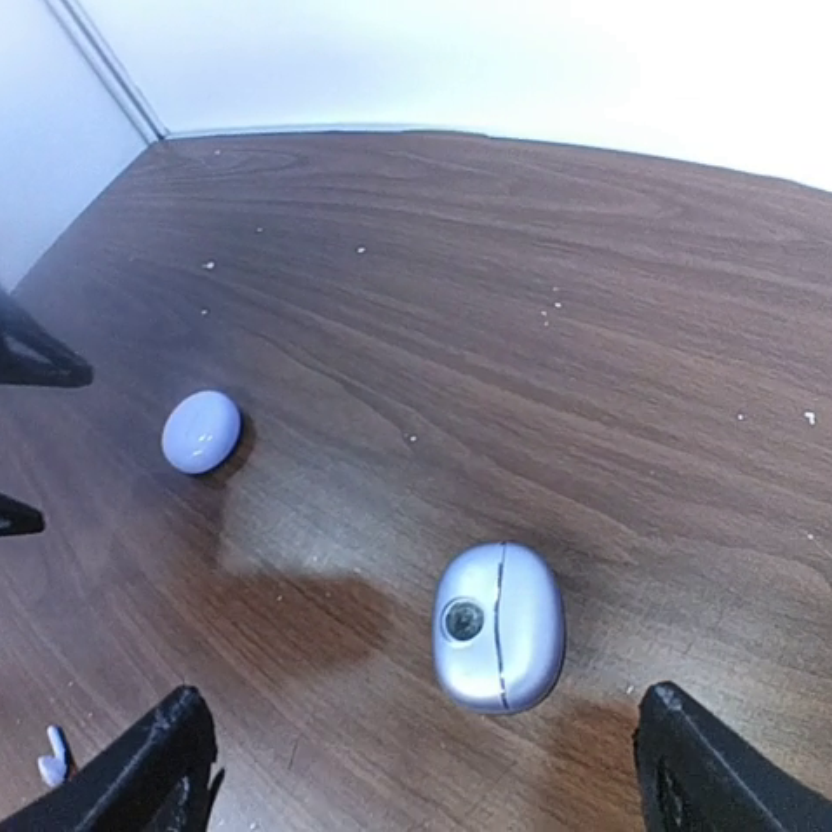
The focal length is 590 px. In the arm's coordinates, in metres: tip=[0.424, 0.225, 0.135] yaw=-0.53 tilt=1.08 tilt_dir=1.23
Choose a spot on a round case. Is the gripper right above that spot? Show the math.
Round case: pixel (201, 430)
Spot straight below the gripper: (538, 753)
Offset right in the picture: about -0.159 m
Offset up in the picture: about 0.162 m
Picture right, in the arm's axes = (cos(yaw), sin(yaw)) = (cos(-0.53), sin(-0.53)) = (0.863, -0.506)
Picture up, in the arm's axes = (-sin(yaw), cos(yaw)) = (0.506, 0.863)
Move = offset right * picture right + offset up * picture up = -0.159 * (0.863, -0.506) + 0.162 * (0.506, 0.863) = (-0.055, 0.220) m
Goal = tip + move = (0.424, 0.225) + (-0.055, 0.220) = (0.369, 0.445) m
Distance to move = sqrt((-0.055)^2 + 0.220^2) = 0.227 m
Lined up (within 0.02 m)? 0.227 >= 0.02, so no
